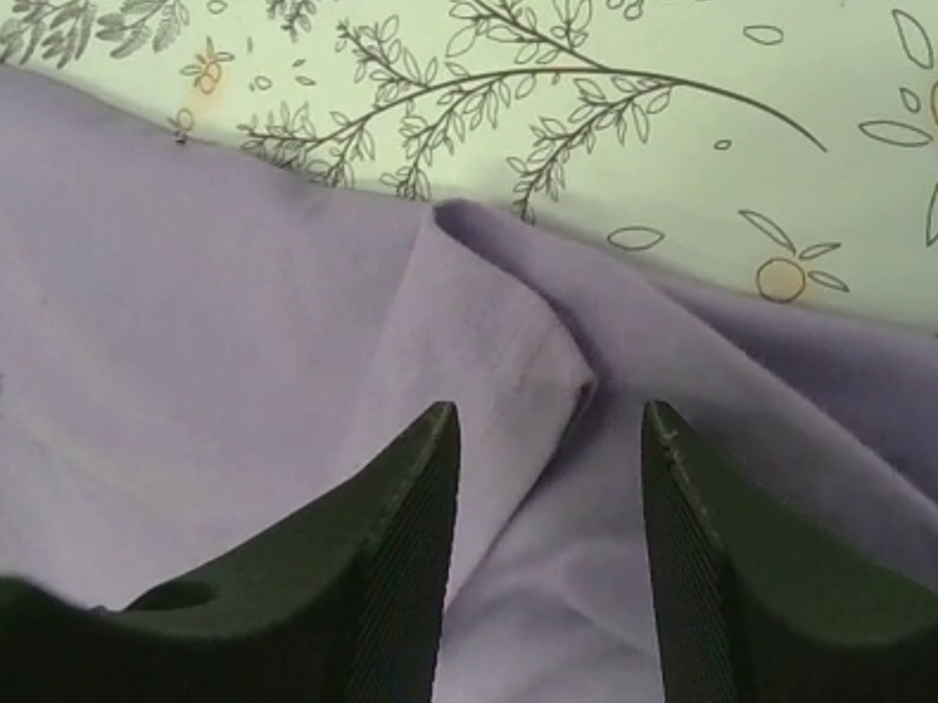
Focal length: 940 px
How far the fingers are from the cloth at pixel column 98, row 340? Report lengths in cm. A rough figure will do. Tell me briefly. The cloth at pixel column 98, row 340 is located 17 centimeters from the end effector's fingertips.
